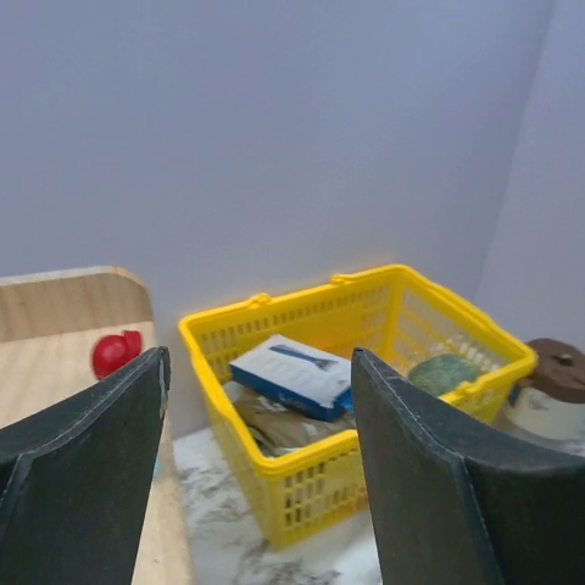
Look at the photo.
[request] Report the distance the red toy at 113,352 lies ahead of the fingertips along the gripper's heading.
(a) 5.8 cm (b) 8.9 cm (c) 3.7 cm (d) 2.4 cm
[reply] (b) 8.9 cm
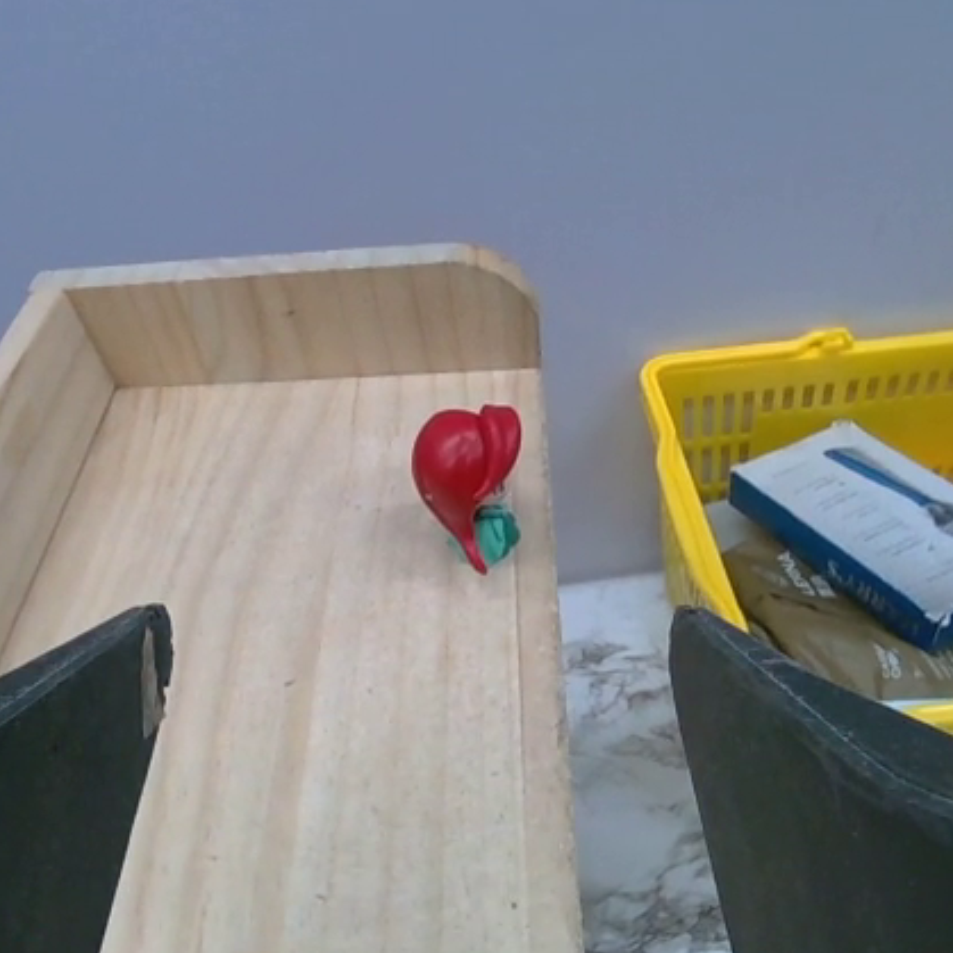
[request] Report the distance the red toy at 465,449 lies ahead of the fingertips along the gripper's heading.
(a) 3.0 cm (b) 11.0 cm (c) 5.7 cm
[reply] (b) 11.0 cm
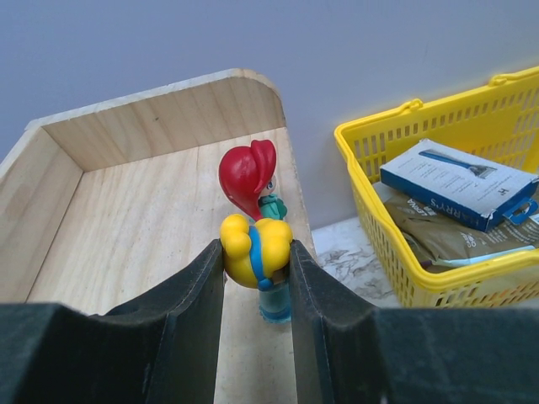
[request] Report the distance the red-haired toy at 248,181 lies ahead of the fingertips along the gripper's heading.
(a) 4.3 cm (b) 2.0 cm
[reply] (a) 4.3 cm
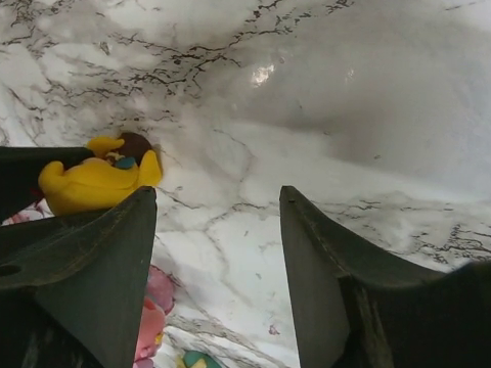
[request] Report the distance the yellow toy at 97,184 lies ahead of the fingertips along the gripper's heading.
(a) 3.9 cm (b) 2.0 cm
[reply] (b) 2.0 cm
